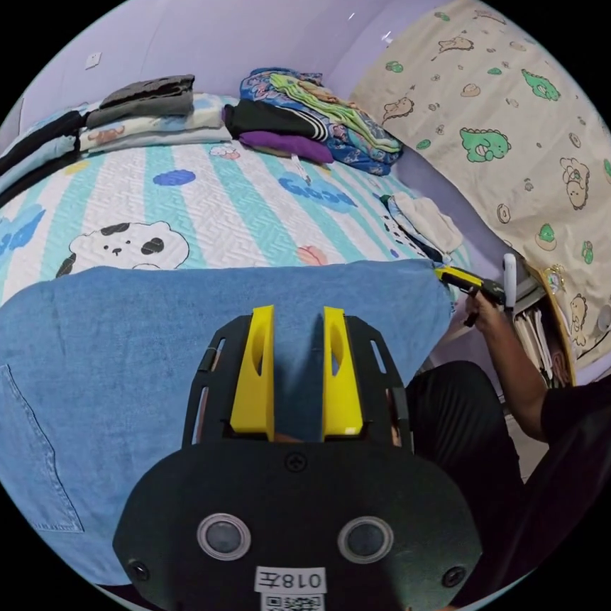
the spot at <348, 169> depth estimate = 0.794 meters.
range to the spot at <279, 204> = 0.374 meters.
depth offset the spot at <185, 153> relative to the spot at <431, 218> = -0.367 meters.
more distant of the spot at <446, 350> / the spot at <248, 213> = The spot at <446, 350>.
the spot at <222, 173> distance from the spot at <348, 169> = 0.677 meters.
